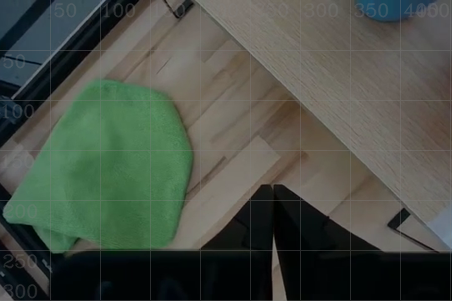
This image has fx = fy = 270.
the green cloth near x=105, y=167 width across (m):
0.21
